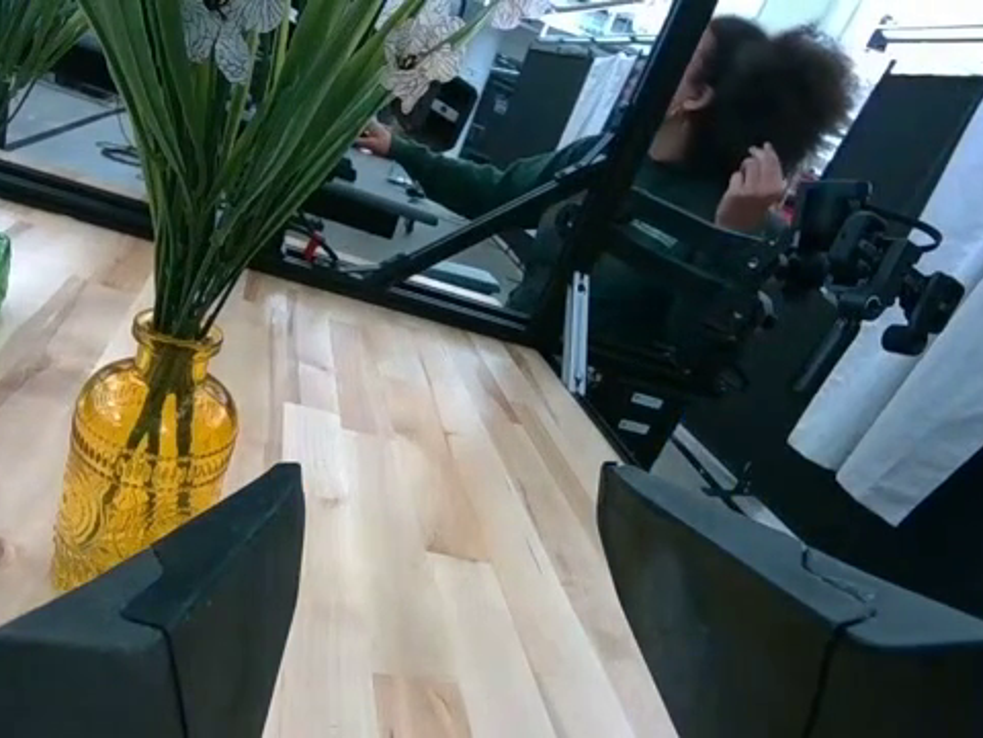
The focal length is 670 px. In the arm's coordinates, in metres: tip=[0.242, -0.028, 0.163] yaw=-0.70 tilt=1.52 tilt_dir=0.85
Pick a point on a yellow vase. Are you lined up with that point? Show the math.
Yellow vase: at (152, 443)
Where the gripper would land if lowered straight down: below the picture
Gap right in the picture ≈ -0.075 m
Gap up in the picture ≈ 0.124 m
Picture right, in the arm's axes = (cos(yaw), sin(yaw)) = (cos(-0.70), sin(-0.70)) = (0.765, -0.644)
Picture up, in the arm's axes = (-sin(yaw), cos(yaw)) = (0.644, 0.765)
Move = gap right × picture right + gap up × picture up = -0.075 × (0.765, -0.644) + 0.124 × (0.644, 0.765) = (0.022, 0.143) m
Target = tip + move = (0.242, -0.028) + (0.022, 0.143) = (0.264, 0.115) m
Distance to move = √(0.022² + 0.143²) = 0.145 m
Lined up (within 0.02 m)? 0.145 ≥ 0.02, so no
